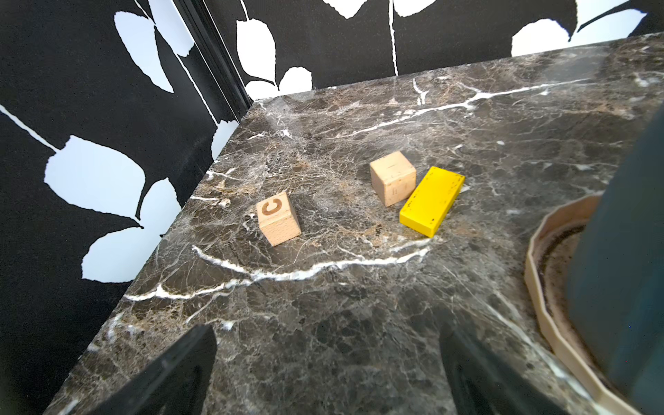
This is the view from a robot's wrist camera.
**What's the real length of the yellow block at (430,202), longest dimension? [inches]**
about 2.3 inches

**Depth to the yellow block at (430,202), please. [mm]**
about 186 millimeters

